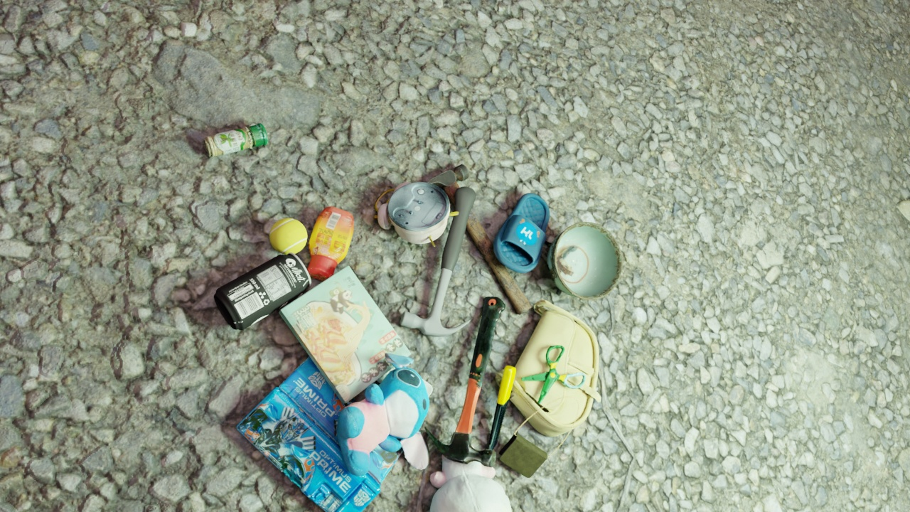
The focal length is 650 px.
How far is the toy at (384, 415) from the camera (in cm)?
107.9
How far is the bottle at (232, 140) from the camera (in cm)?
119.0
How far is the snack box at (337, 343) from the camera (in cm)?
113.2
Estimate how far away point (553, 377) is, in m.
1.21
